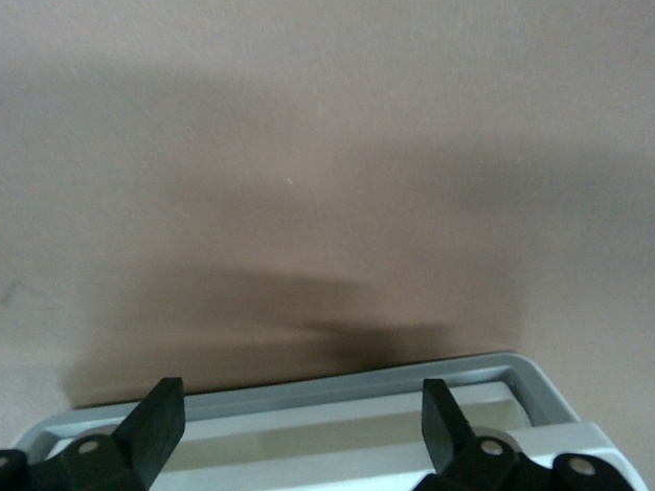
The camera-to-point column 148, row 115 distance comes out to 0.17 m.
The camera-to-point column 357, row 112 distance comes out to 0.17 m.
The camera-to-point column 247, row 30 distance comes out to 0.16 m.
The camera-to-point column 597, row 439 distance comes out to 0.16 m.
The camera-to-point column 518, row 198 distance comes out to 0.19 m.
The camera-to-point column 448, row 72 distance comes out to 0.16 m.
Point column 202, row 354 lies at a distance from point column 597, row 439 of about 0.19 m.
